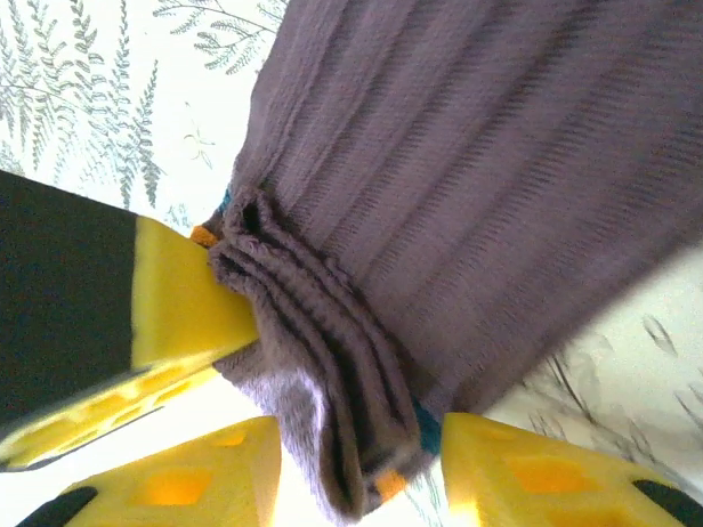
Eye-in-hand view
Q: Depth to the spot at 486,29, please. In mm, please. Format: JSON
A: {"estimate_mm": 83}
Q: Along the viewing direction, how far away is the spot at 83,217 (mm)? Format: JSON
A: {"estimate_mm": 96}
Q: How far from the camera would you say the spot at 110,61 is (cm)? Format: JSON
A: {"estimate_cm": 15.7}
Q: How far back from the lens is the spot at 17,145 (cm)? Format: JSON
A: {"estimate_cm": 21.9}
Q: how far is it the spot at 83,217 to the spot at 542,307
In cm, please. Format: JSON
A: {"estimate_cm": 9.8}
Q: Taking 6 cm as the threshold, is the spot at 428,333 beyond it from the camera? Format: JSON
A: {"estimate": true}
